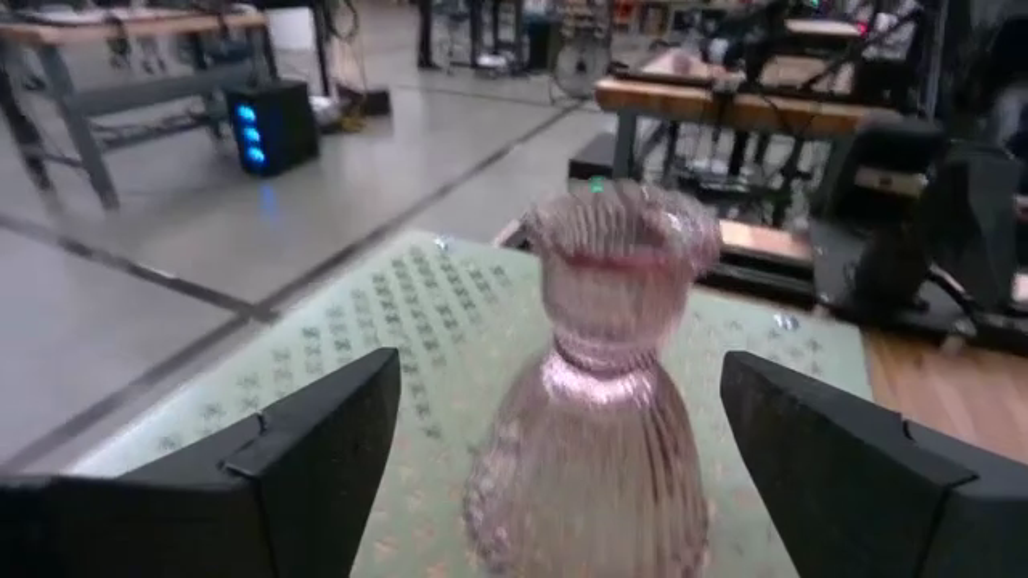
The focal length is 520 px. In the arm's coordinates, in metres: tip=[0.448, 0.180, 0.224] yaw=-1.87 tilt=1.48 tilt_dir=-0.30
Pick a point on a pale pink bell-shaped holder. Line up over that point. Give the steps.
Pale pink bell-shaped holder: at (611, 386)
Spot straight below the gripper: (565, 384)
Error right in the image ≈ 0.012 m
Error up in the image ≈ 0.007 m
Image right, in the arm's axes = (cos(yaw), sin(yaw)) = (cos(-1.87), sin(-1.87)) = (-0.295, -0.956)
Image up, in the arm's axes = (-sin(yaw), cos(yaw)) = (0.956, -0.295)
Move = error right × image right + error up × image up = 0.012 × (-0.295, -0.956) + 0.007 × (0.956, -0.295) = (0.003, -0.014) m
Target = tip + move = (0.448, 0.180) + (0.003, -0.014) = (0.451, 0.166) m
Distance to move = √(0.003² + (-0.014)²) = 0.014 m
Lined up before the move (within 0.02 m)? 0.014 < 0.02, so yes
